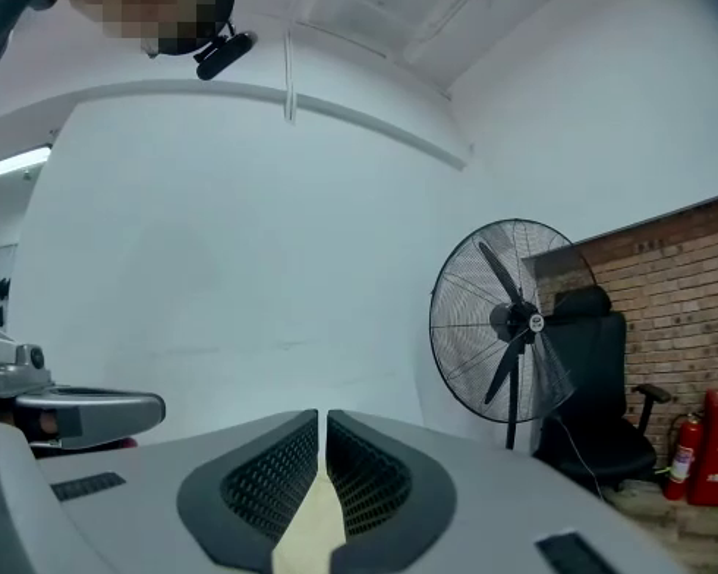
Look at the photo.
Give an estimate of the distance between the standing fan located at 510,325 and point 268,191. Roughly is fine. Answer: My estimate is 39 inches.
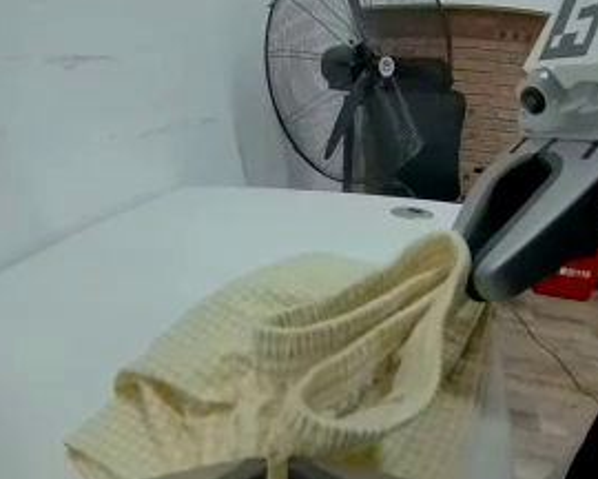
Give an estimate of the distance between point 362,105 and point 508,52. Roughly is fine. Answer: My estimate is 39 inches.
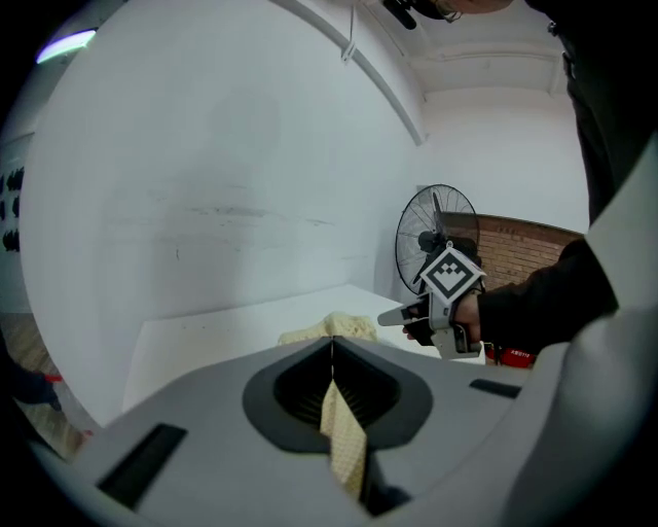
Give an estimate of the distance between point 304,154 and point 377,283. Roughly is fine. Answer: My estimate is 35 inches.
